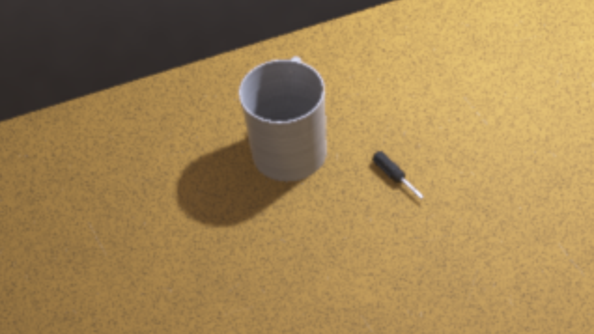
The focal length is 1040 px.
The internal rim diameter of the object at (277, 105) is 0.082 m.
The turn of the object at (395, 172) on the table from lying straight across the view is 53°.
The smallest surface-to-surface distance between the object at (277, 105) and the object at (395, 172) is 0.050 m.
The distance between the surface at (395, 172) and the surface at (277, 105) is 0.148 m.
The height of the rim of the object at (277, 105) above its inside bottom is 0.093 m.
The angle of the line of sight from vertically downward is 39°.
